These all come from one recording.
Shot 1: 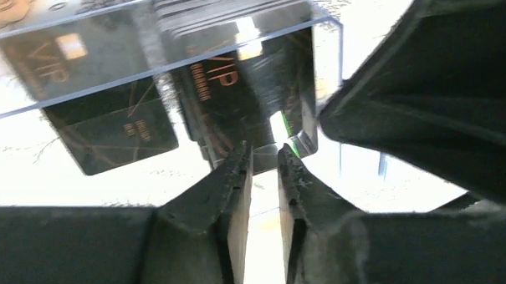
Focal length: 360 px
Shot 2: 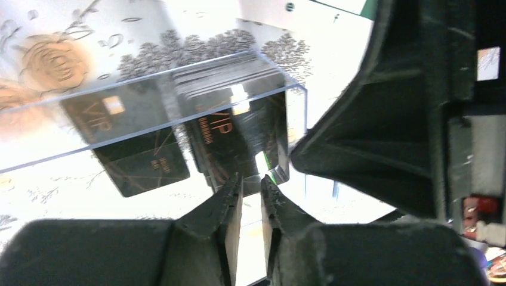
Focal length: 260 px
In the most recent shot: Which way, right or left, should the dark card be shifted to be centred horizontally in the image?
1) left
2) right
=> 2
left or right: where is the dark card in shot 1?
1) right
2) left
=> 2
